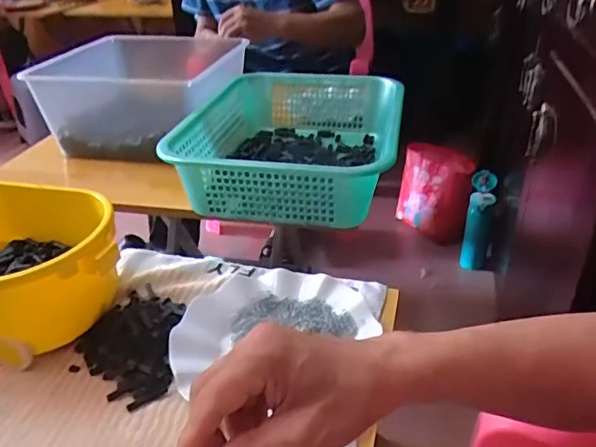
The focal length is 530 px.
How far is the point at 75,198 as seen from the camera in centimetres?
55.2

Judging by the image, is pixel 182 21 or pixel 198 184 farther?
pixel 182 21

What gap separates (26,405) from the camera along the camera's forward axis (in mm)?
448

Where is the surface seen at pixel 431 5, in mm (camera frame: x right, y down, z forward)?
(446, -730, 1782)

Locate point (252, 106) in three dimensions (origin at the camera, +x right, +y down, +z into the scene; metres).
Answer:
(-0.080, -0.207, 0.941)

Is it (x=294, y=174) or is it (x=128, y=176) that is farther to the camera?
(x=128, y=176)

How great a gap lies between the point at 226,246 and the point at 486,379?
121.4cm

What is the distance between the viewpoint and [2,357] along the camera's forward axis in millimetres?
479

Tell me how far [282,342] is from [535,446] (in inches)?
9.94

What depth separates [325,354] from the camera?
1.014 feet

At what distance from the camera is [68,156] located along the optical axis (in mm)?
883

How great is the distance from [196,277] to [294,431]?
0.32 meters

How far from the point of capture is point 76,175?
35.45 inches

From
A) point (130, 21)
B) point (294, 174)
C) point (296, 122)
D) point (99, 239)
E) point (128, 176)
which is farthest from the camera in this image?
point (130, 21)

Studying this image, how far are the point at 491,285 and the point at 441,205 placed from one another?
268 millimetres

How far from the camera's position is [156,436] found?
1.351 ft

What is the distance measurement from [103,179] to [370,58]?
2.671 feet

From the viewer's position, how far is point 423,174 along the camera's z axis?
1.49 meters

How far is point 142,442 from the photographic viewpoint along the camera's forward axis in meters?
0.41

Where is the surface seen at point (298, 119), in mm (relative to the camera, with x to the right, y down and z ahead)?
(1, -187, 955)

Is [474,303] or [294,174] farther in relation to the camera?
[474,303]

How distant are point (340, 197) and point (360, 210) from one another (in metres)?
0.03

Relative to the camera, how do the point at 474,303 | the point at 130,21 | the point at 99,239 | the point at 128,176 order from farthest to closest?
1. the point at 130,21
2. the point at 474,303
3. the point at 128,176
4. the point at 99,239
